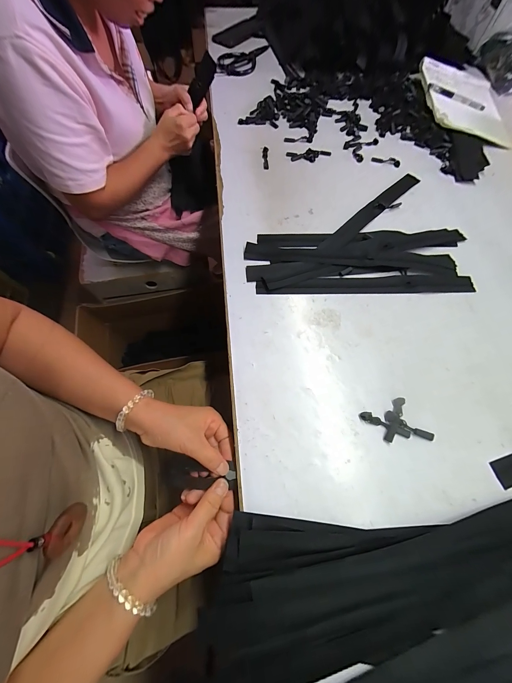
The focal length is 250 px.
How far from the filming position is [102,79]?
0.435 meters

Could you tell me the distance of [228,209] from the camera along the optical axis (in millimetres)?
473

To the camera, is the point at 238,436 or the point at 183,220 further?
the point at 183,220

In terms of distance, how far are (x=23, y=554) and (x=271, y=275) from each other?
15.56 inches

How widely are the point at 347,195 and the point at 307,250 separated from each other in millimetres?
156

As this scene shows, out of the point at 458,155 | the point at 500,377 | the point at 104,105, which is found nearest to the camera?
the point at 500,377

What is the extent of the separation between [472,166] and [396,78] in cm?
30.6

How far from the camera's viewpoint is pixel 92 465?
28.7 centimetres

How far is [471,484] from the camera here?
301 mm

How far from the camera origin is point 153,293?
85.3 cm

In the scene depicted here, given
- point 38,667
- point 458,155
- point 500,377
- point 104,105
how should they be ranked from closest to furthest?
point 38,667 < point 500,377 < point 104,105 < point 458,155

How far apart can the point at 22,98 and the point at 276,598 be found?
27.84 inches

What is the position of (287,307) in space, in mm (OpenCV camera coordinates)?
(48, -52, 391)

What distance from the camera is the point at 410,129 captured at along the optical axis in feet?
1.846

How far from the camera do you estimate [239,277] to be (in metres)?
0.411

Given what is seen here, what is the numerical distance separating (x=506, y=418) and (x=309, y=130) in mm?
651

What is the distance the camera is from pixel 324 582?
10.00 inches

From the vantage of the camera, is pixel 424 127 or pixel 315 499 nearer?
pixel 315 499

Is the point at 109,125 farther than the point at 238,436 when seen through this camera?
Yes

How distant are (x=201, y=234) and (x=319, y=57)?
51.4 centimetres

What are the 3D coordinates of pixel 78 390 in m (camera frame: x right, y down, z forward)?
(-0.211, 0.058, 0.300)

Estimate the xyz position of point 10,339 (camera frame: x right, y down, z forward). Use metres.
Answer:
(-0.270, -0.003, 0.278)

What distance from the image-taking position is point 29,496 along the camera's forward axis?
18.7 cm
